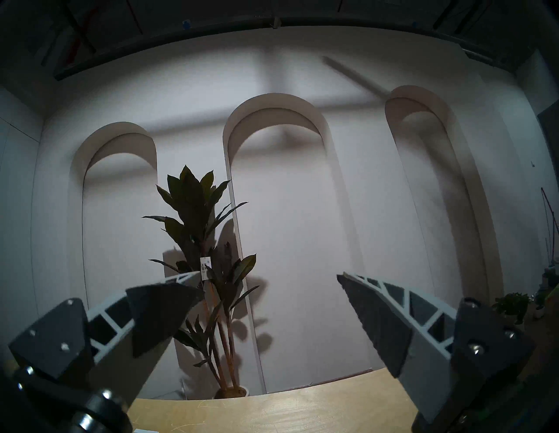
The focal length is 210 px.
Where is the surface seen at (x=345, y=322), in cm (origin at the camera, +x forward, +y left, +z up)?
(147.7, -51.2, -78.6)

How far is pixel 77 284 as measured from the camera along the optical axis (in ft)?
4.463

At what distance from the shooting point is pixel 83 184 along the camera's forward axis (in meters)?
1.583

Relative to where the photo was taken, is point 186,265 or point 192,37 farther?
point 192,37

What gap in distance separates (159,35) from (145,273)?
6.964 feet

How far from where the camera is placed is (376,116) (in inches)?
62.89

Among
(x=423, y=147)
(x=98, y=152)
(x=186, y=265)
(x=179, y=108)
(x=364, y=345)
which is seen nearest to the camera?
(x=186, y=265)

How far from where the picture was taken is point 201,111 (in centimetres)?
154.3

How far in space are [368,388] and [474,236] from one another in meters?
2.128

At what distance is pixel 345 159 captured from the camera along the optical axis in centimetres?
151.3

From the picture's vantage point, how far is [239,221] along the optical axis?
1.597 m

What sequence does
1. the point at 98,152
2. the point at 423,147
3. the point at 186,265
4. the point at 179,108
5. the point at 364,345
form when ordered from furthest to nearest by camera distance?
1. the point at 423,147
2. the point at 98,152
3. the point at 179,108
4. the point at 364,345
5. the point at 186,265

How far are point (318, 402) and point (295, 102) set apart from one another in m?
1.834

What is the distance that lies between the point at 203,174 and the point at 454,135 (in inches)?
88.77

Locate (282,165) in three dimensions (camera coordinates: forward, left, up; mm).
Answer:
(1690, -63, 398)

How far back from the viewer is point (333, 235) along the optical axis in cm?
159.5

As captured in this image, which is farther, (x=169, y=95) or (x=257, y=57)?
(x=257, y=57)

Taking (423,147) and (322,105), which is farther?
(423,147)

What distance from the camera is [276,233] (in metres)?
1.588

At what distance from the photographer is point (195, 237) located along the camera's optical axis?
1.187 m

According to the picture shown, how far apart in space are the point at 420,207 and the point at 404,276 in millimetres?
661

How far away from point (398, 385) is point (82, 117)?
248.7 centimetres

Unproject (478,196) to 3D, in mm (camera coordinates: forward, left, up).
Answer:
(1590, -1807, 163)
